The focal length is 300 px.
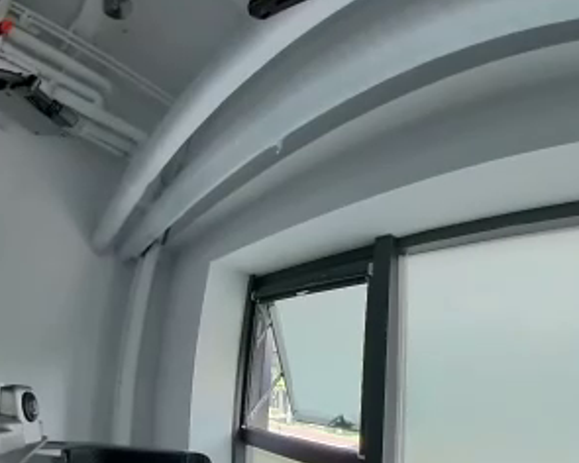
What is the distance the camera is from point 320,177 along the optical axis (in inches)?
45.89

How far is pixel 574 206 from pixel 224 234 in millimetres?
1532

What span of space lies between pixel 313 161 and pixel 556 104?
0.84 meters

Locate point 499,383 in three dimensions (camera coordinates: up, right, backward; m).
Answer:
(-0.433, 0.616, -0.651)

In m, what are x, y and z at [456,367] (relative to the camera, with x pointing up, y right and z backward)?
(-0.425, 0.527, -0.778)

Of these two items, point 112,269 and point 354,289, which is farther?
point 112,269

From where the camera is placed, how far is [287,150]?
1.21m

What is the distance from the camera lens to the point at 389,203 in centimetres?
92.7

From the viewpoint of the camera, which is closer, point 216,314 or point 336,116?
point 336,116

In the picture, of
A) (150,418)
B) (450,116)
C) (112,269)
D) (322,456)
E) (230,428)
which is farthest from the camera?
(112,269)

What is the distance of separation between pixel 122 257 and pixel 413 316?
6.969 feet

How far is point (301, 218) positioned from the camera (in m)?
1.16

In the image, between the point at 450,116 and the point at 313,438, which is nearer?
the point at 450,116

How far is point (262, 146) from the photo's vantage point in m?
1.09

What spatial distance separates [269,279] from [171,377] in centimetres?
81.3

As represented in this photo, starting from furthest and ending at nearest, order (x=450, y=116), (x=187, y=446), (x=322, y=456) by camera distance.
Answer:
(x=187, y=446) > (x=322, y=456) > (x=450, y=116)

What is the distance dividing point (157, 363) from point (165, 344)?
0.21m

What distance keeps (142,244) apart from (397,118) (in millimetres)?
1661

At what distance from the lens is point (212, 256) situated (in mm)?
1657

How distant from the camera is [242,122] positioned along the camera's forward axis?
3.459 ft

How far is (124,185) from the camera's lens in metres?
1.51

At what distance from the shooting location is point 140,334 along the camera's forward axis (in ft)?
6.08

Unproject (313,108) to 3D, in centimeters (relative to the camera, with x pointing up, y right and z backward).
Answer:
(36.4, 5.7, -91.1)
